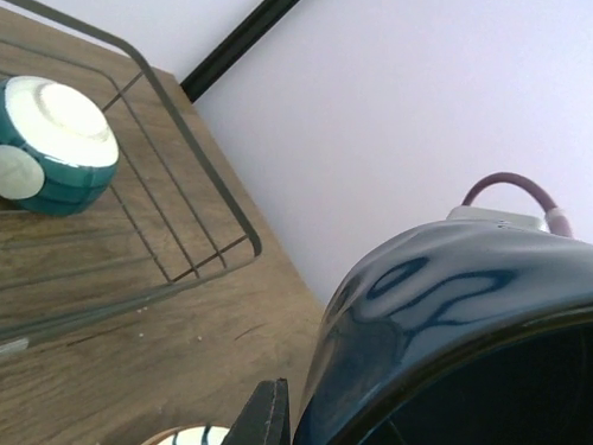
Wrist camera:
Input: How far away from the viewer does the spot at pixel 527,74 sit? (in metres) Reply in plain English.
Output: The spot at pixel 527,74 is at a depth of 0.636 metres.
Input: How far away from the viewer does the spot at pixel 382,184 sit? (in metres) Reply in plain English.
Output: The spot at pixel 382,184 is at a depth of 0.724 metres.
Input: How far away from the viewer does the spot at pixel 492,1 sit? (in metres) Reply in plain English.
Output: The spot at pixel 492,1 is at a depth of 0.651 metres.
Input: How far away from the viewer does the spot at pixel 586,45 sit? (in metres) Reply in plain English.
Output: The spot at pixel 586,45 is at a depth of 0.603 metres.
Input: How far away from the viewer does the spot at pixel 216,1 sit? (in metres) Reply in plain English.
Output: The spot at pixel 216,1 is at a depth of 0.710 metres.
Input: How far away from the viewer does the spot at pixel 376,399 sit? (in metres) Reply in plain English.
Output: The spot at pixel 376,399 is at a depth of 0.065 metres.
